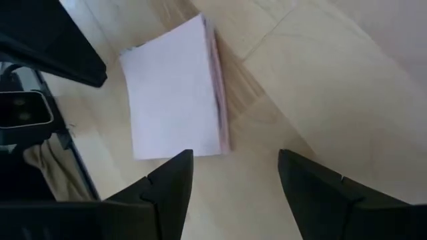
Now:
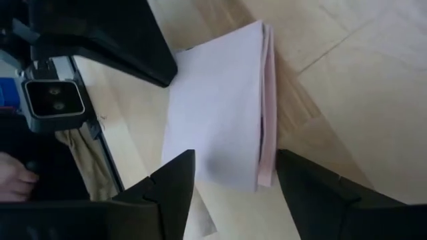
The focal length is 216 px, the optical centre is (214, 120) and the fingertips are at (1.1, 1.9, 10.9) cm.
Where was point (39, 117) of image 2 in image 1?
[4, 128]
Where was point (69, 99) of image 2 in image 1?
[36, 109]
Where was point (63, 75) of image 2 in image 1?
[29, 86]
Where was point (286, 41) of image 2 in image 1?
[229, 33]
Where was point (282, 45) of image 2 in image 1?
[226, 36]
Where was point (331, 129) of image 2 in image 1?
[275, 105]
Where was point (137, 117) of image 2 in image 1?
[107, 122]
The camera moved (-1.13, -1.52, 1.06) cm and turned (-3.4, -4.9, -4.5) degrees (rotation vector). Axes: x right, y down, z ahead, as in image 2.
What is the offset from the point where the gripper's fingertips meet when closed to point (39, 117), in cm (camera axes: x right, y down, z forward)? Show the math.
In image 1: (4, 128)
Lens distortion: small
Corrected for the turn = (4, 128) rotated by (3.4, 4.9, 4.5) degrees = (37, 100)
Disparity in y = 100 − 117 = -17 px
Pixels from centre = 100 − 120 = -20 px
Depth = (focal length × move down − pixels from centre × move ahead) ÷ disparity = (216 × (-1.52) − (-20) × 1.06) ÷ (-17) = (-328.32 − (-21.2)) ÷ (-17) = -307.12 ÷ (-17) = 18.1 cm
Right of the camera ≈ -14.9 cm
Down from the camera ≈ -0.3 cm
From the fingertips = (right, down, depth) − fingertips = (-14.9, -0.3, 18.1) − (1.1, 1.9, 10.9) = (-16.0, -2.2, 7.2) cm
Between the fingers? no
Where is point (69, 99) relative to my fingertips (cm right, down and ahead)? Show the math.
In image 1: (36, 109)
Lens distortion: small
Corrected for the turn = (36, 109) rotated by (3.4, 4.9, 4.5) degrees = (66, 85)
Disparity in y = 85 − 99 = -14 px
Pixels from centre = 85 − 120 = -35 px
Depth = (focal length × move down − pixels from centre × move ahead) ÷ disparity = (216 × (-1.52) − (-35) × 1.06) ÷ (-14) = (-328.32 − (-37.1)) ÷ (-14) = -291.22 ÷ (-14) = 20.8 cm
Right of the camera ≈ -14.1 cm
Down from the camera ≈ -2.1 cm
From the fingertips = (right, down, depth) − fingertips = (-14.1, -2.1, 20.8) − (1.1, 1.9, 10.9) = (-15.2, -4.0, 9.9) cm
Between the fingers? no
